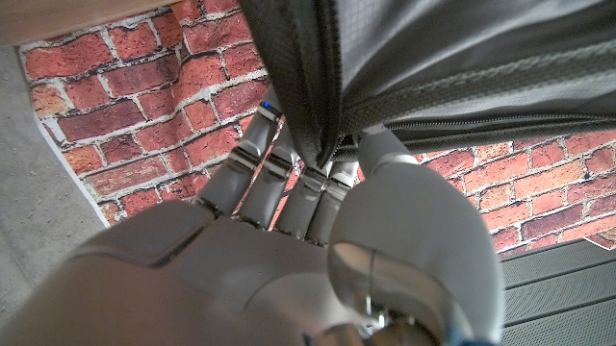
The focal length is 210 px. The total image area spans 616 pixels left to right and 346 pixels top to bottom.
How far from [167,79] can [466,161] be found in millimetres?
830

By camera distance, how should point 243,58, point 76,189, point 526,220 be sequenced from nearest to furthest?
point 243,58 → point 76,189 → point 526,220

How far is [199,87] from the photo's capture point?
475 millimetres

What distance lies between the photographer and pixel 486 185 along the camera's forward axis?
24.77 inches

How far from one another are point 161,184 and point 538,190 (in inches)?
43.24

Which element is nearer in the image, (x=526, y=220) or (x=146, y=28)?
(x=146, y=28)

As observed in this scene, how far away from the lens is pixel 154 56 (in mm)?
521

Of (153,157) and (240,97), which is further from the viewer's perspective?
(153,157)

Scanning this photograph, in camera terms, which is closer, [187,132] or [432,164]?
[187,132]

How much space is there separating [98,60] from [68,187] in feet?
0.967

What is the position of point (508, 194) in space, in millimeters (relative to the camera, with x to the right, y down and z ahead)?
(584, 38, 635)

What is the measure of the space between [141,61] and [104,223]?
41.5 centimetres

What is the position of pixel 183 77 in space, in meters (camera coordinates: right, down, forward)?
(-0.291, -0.216, 0.483)

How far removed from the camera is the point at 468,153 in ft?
1.990

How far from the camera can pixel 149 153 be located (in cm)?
58.3

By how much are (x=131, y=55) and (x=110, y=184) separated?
31.3 centimetres

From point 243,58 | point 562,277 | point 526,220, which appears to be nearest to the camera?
point 243,58

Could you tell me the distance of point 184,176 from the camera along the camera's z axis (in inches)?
23.69

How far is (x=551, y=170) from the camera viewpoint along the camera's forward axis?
0.617 metres

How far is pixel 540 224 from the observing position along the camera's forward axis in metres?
0.657

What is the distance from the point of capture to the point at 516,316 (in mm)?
1224

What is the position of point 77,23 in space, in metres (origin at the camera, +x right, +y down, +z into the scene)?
(-0.489, -0.303, 0.447)

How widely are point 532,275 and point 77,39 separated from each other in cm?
233.8
